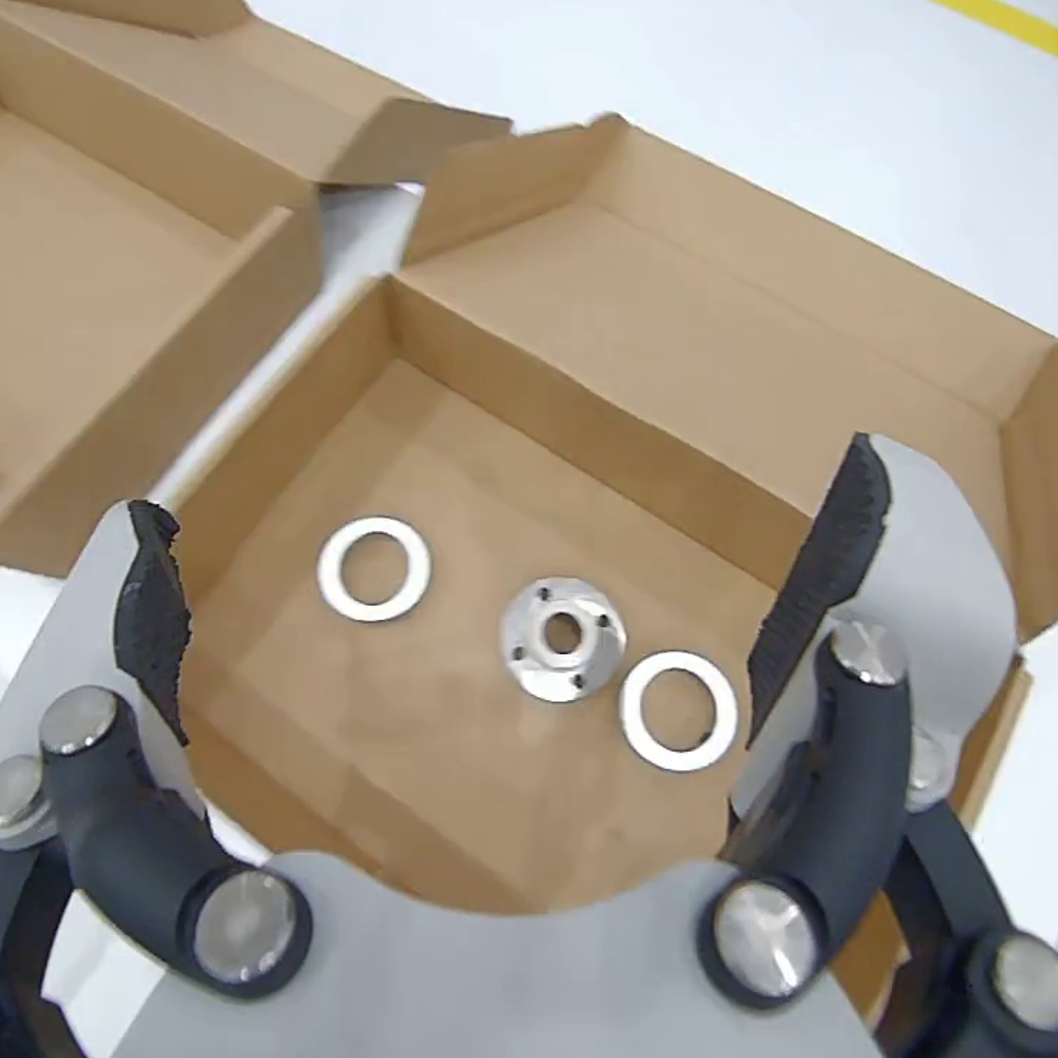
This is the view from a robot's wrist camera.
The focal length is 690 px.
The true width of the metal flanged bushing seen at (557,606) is 5.6 cm.
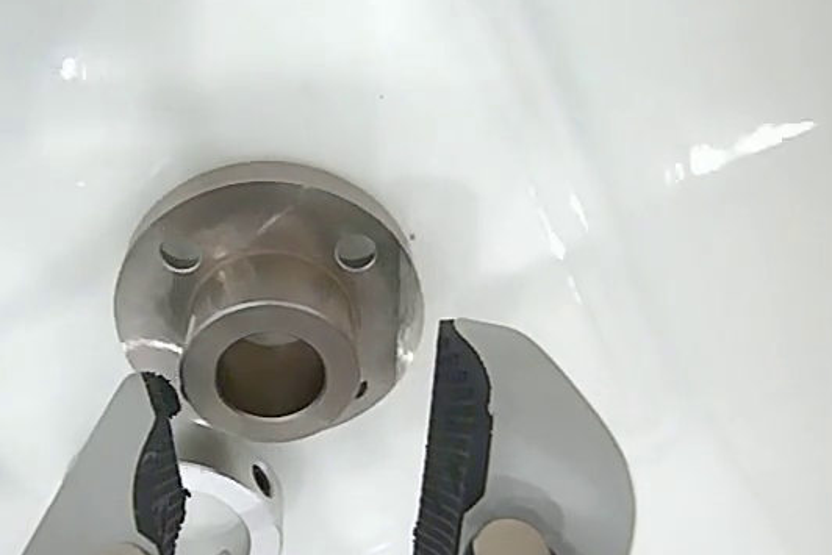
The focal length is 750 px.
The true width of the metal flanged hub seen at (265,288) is 5.0 cm.
